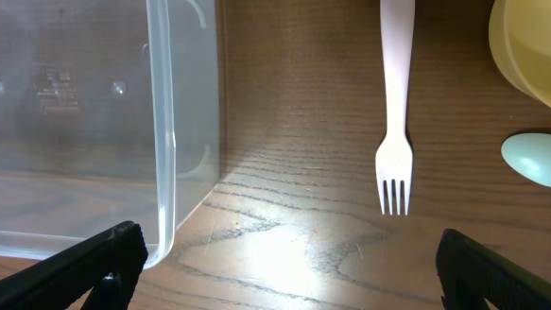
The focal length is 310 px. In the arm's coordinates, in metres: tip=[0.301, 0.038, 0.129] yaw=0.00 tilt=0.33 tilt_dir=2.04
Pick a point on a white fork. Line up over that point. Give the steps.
White fork: pixel (397, 1)
Where the gripper would land: (315, 159)
Offset right in the picture ≈ 0.053 m
Offset up in the picture ≈ 0.111 m
Picture right, in the arm's axes = (cos(yaw), sin(yaw)) = (cos(0.00), sin(0.00)) = (1.000, 0.000)
Picture up, in the arm's axes = (-sin(yaw), cos(yaw)) = (0.000, 1.000)
Move = offset right · picture right + offset up · picture up = 0.053 · (1.000, 0.000) + 0.111 · (0.000, 1.000) = (0.053, 0.111) m
Goal = tip + move = (0.301, 0.038) + (0.053, 0.111) = (0.354, 0.149) m
Length of the move = √(0.053² + 0.111²) = 0.123 m
Already lined up (within 0.02 m)? 0.123 ≥ 0.02, so no
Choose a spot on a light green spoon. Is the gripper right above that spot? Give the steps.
Light green spoon: pixel (546, 157)
Where the gripper would land: (315, 159)
Offset right in the picture ≈ 0.152 m
Offset up in the picture ≈ 0.009 m
Picture right, in the arm's axes = (cos(yaw), sin(yaw)) = (cos(0.00), sin(0.00)) = (1.000, 0.000)
Picture up, in the arm's axes = (-sin(yaw), cos(yaw)) = (0.000, 1.000)
Move = offset right · picture right + offset up · picture up = 0.152 · (1.000, 0.000) + 0.009 · (0.000, 1.000) = (0.152, 0.009) m
Goal = tip + move = (0.301, 0.038) + (0.152, 0.009) = (0.453, 0.047) m
Length of the move = √(0.152² + 0.009²) = 0.152 m
Lined up (within 0.02 m)? 0.152 ≥ 0.02, so no
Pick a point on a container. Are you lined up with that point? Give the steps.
Container: pixel (103, 111)
Where the gripper would land: (315, 159)
Offset right in the picture ≈ -0.180 m
Offset up in the picture ≈ 0.035 m
Picture right, in the arm's axes = (cos(yaw), sin(yaw)) = (cos(0.00), sin(0.00)) = (1.000, 0.000)
Picture up, in the arm's axes = (-sin(yaw), cos(yaw)) = (0.000, 1.000)
Move = offset right · picture right + offset up · picture up = -0.180 · (1.000, 0.000) + 0.035 · (0.000, 1.000) = (-0.180, 0.035) m
Goal = tip + move = (0.301, 0.038) + (-0.180, 0.035) = (0.121, 0.073) m
Length of the move = √((-0.180)² + 0.035²) = 0.183 m
Lined up (within 0.02 m)? 0.183 ≥ 0.02, so no
